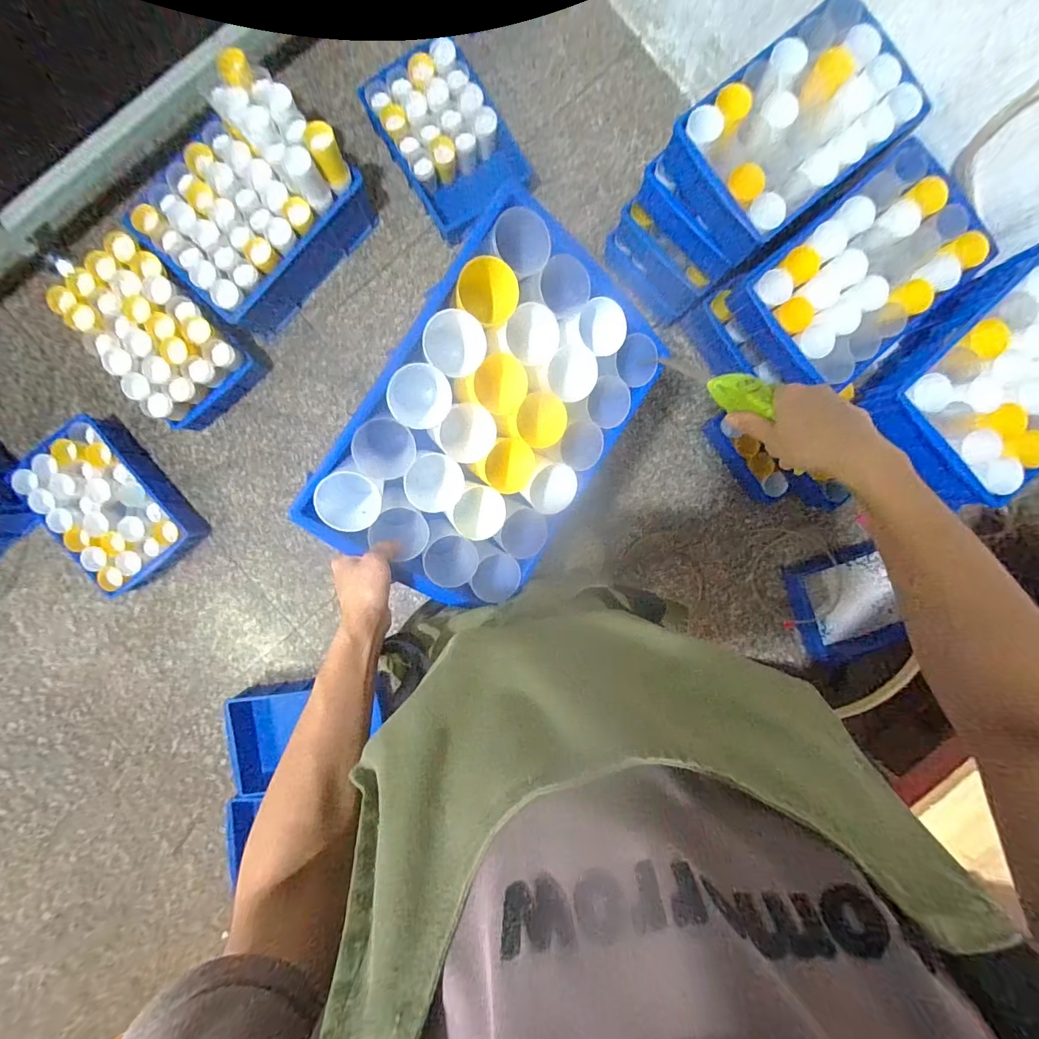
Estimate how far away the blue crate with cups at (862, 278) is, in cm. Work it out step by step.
Endpoints: (751, 371), (962, 193)
Physical span ≈ 52.5 cm
Span in the image = sqrt((962 - 751)^2 + (371 - 193)^2) = 276 px
Focal length ≈ 460 px
Depth = focal length * physical span / span in the image = 460 * 52.5 / 276 = 87.5 cm
